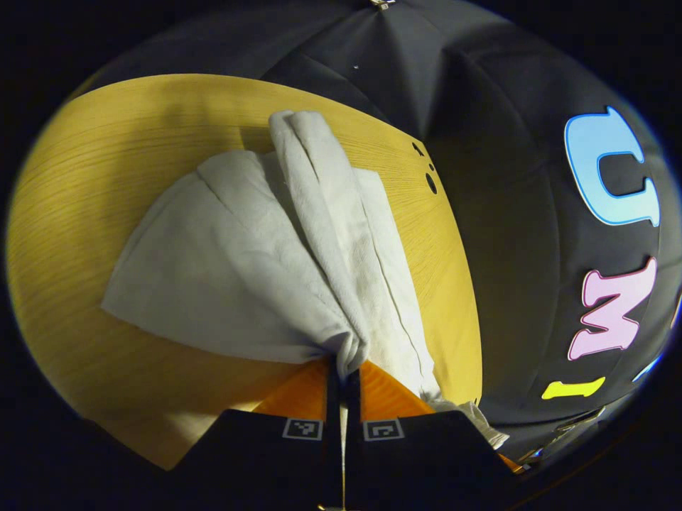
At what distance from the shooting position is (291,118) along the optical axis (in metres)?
0.123

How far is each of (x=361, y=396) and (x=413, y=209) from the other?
0.284m

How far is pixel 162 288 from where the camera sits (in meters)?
0.077

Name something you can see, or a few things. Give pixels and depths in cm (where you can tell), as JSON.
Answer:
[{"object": "wooden counter", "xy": [75, 212]}, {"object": "white trousers", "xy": [231, 277], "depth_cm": 9.8}]

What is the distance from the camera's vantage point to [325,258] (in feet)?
0.429

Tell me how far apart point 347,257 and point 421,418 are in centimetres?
11.9

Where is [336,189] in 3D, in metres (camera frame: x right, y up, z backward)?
(-0.003, 0.053, -0.153)

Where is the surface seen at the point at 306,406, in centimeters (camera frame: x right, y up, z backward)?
(-1.4, -6.8, -7.2)

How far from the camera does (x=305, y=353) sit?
11.6 centimetres

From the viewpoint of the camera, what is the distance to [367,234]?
0.176 metres

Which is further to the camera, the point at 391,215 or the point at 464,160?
the point at 464,160

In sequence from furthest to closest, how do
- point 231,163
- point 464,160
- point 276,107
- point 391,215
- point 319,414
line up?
point 464,160 → point 391,215 → point 276,107 → point 231,163 → point 319,414

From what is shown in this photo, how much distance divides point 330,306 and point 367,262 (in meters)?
0.056

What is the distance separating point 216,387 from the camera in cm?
8.2

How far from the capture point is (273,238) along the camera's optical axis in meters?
0.117

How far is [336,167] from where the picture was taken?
0.151m

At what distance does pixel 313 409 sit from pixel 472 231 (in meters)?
0.561

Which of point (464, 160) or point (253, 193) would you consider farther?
point (464, 160)
